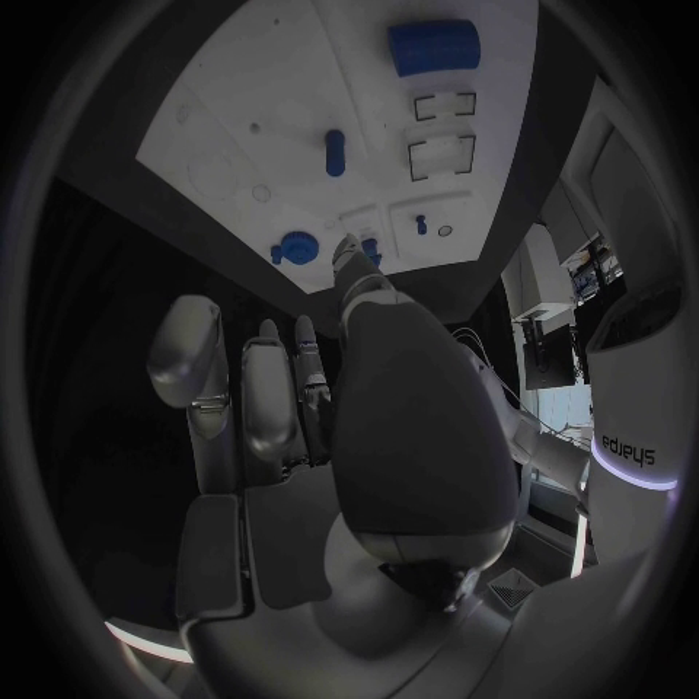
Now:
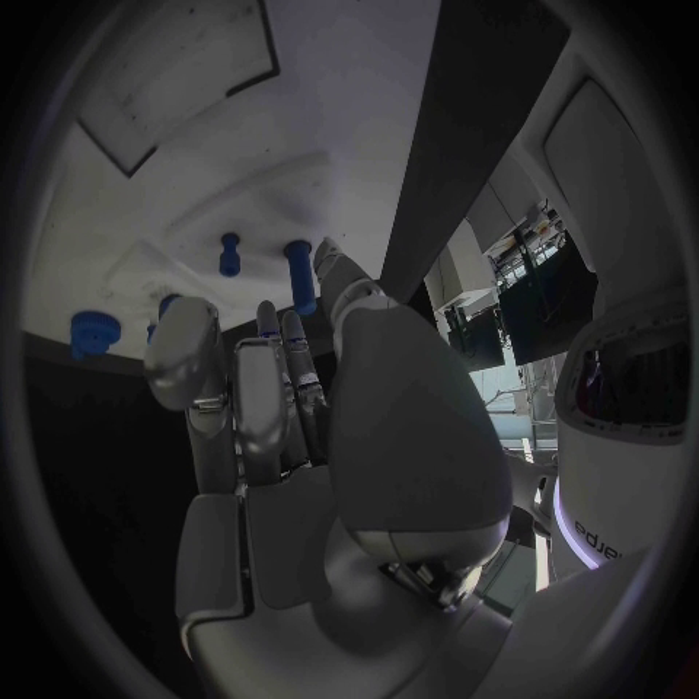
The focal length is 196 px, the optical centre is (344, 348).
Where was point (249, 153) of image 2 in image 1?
[442, 185]
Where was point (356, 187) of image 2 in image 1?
[477, 206]
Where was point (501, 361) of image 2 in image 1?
[572, 381]
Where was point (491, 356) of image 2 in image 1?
[562, 373]
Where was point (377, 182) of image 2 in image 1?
[486, 205]
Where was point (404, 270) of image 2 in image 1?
[493, 257]
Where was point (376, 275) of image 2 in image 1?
[476, 257]
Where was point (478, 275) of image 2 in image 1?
[557, 288]
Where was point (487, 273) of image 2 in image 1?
[565, 287]
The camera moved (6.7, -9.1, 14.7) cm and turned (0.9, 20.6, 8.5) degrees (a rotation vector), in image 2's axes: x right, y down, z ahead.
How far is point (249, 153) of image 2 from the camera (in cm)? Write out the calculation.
In image 1: (442, 185)
Lens distortion: too large to triangulate
Depth ≈ 7.0 cm
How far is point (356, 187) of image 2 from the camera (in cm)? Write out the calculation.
In image 1: (477, 206)
Lens distortion: too large to triangulate
Depth ≈ 11.0 cm
